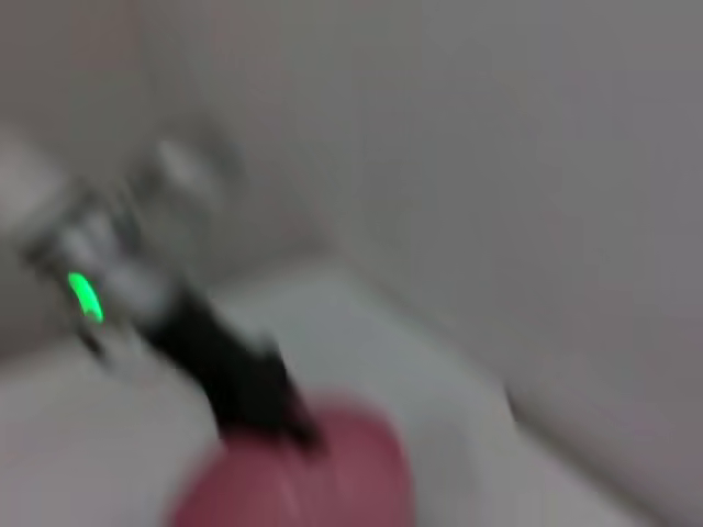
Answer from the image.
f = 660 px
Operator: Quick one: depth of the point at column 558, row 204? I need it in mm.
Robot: 514 mm
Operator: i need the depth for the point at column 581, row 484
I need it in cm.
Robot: 51.5 cm
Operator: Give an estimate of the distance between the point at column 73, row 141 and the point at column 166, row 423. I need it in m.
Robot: 0.962 m
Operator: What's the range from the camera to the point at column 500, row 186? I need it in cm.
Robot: 56.6 cm
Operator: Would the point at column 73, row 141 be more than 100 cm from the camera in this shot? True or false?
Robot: true
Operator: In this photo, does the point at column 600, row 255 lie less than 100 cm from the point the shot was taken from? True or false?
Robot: true
